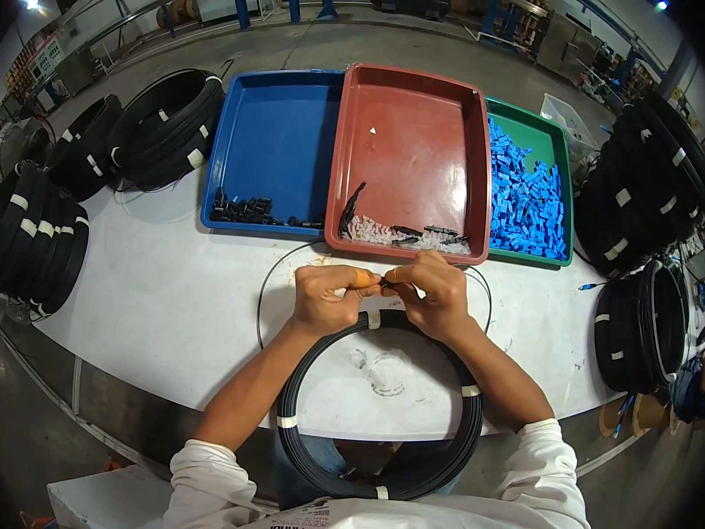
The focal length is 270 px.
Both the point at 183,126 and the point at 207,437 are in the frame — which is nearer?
the point at 207,437

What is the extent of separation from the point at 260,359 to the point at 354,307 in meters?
0.135

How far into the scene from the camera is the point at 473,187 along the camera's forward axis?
0.433 metres

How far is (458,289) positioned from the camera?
272 mm

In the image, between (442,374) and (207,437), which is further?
(442,374)

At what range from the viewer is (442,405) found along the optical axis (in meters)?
0.349

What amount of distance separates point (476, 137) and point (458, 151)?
46 mm

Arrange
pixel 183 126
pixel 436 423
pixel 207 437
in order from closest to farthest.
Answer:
pixel 207 437, pixel 436 423, pixel 183 126

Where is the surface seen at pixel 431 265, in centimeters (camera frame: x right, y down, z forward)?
(8.9, 0.1, 30.0)

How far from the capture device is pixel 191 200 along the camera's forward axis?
18.40 inches

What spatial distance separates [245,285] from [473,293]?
375 mm

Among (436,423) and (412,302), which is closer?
(412,302)

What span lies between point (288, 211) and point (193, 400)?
35.2cm

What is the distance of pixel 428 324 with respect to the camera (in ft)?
0.971

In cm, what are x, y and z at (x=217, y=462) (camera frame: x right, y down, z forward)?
(-15.3, 23.0, 22.1)

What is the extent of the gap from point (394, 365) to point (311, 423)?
149 mm

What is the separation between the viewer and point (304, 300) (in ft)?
0.970

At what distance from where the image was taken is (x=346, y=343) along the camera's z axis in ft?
1.260

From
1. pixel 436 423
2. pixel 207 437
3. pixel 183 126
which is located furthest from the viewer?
pixel 183 126

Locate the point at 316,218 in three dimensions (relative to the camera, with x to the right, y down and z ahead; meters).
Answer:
(-0.062, -0.079, 0.456)

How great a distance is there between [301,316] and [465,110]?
48.7cm

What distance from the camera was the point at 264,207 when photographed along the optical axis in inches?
17.50

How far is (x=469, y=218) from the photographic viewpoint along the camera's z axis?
1.462 ft
